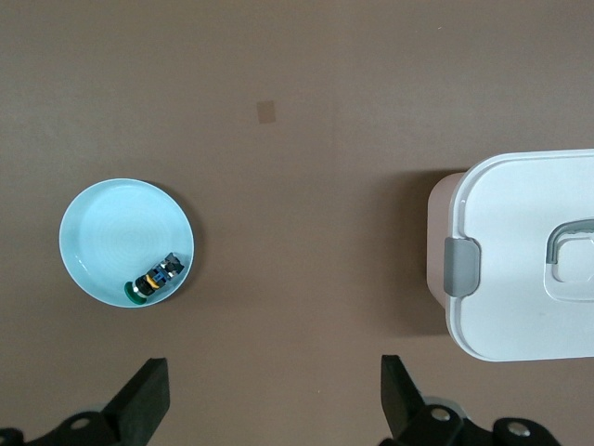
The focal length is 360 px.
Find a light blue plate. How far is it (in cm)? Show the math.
Location: (122, 225)
Opposite edges: (59, 243), (193, 243)
Span in the image = 193 − 59 = 134 px
Real span ≈ 18.4 cm
Depth = focal length × real span ÷ span in the image = 360 × 18.4 ÷ 134 = 49.4 cm
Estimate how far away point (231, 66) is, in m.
0.486
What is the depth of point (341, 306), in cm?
54.9
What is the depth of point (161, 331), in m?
0.541
